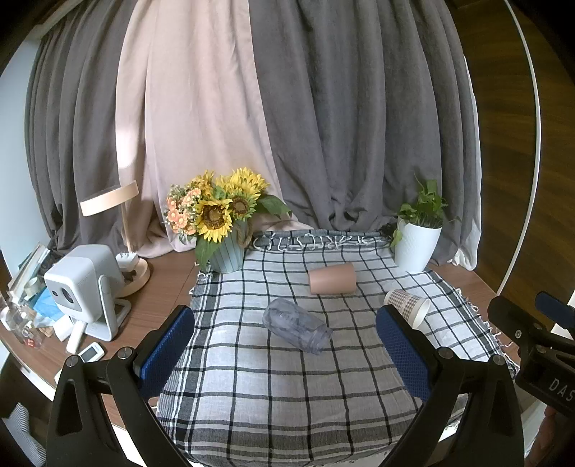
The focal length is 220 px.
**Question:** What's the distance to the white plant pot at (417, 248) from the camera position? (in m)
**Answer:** about 0.547 metres

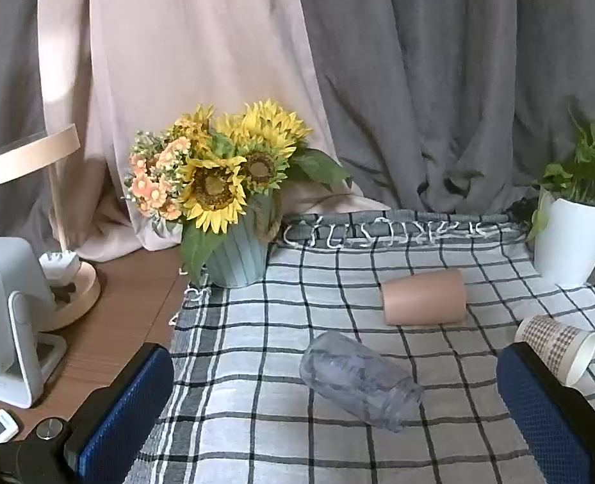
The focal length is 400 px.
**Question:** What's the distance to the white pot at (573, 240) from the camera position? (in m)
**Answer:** about 0.505 metres

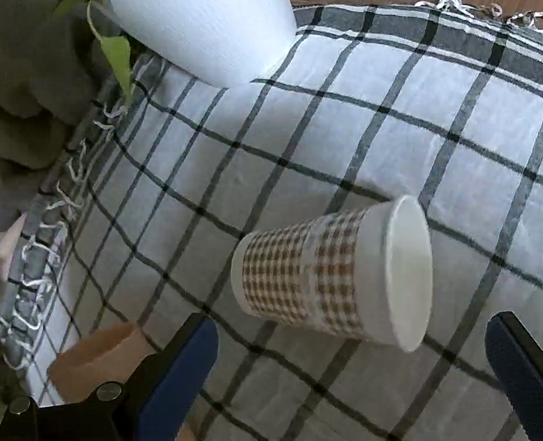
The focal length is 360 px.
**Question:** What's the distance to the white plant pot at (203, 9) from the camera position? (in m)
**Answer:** about 0.224 metres

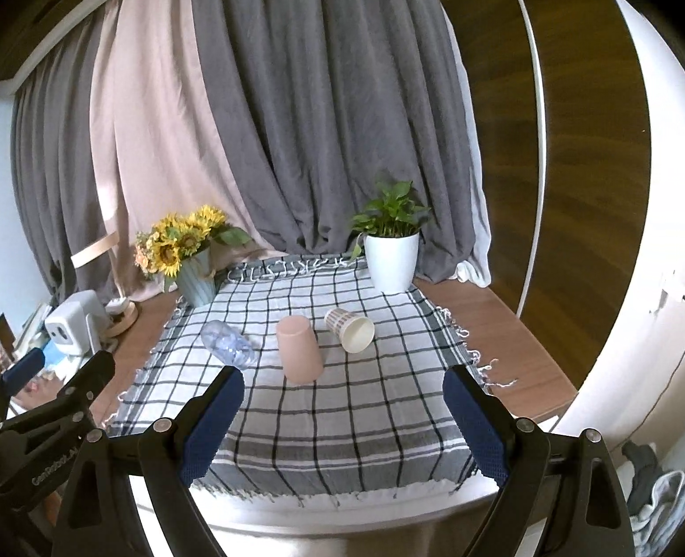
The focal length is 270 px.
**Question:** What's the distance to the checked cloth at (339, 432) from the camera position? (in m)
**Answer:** about 0.357 metres

